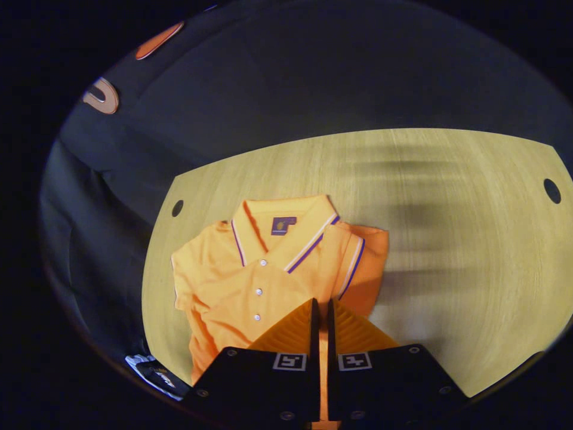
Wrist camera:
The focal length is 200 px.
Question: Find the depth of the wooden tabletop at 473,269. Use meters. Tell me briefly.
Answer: Relative to the camera, the wooden tabletop at 473,269 sits at a depth of 0.132 metres.

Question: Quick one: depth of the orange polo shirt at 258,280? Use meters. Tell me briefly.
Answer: The distance between the lens and the orange polo shirt at 258,280 is 0.256 metres.

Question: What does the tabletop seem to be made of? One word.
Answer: Wood

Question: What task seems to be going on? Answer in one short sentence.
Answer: A gripper seems to be folding or handling a shirt.

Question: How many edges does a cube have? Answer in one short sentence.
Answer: A cube has twelve edges.

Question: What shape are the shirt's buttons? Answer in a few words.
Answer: Small and round

